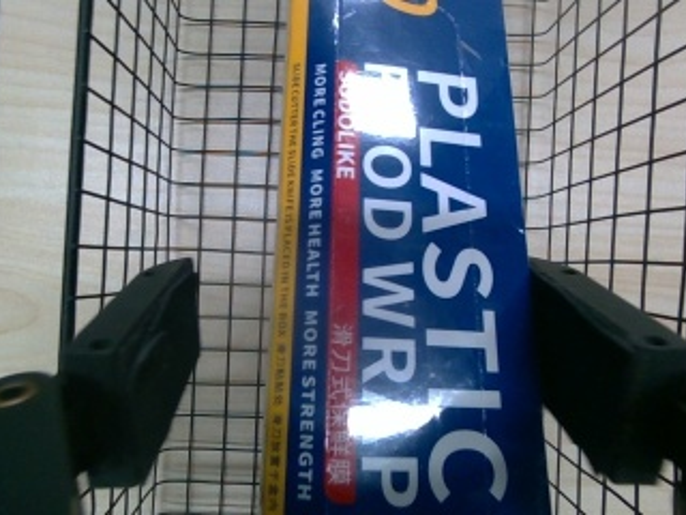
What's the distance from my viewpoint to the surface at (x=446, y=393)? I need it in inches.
The surface at (x=446, y=393) sits about 3.2 in away.
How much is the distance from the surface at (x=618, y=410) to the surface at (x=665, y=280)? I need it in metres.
Estimated: 0.160 m.
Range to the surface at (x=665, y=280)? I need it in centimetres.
Roughly 19.6 cm from the viewpoint.
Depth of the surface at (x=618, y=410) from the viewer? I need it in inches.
Looks like 2.6 in.
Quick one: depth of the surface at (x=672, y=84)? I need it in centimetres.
The camera is 19.6 cm from the surface at (x=672, y=84).
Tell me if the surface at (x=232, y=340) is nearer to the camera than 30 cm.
yes
